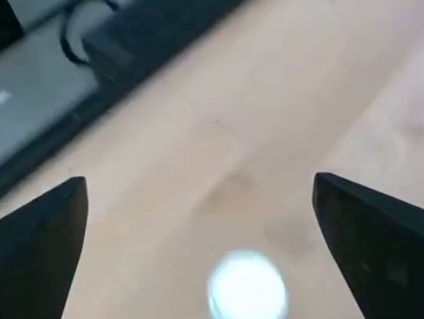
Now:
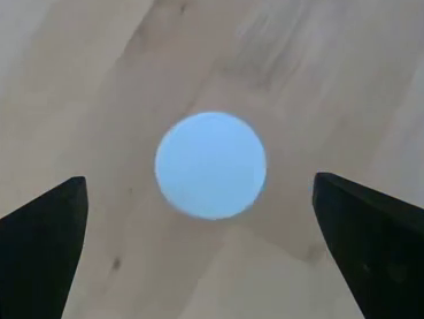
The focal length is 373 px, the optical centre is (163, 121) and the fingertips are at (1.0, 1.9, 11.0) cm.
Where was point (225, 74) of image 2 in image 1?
[269, 235]
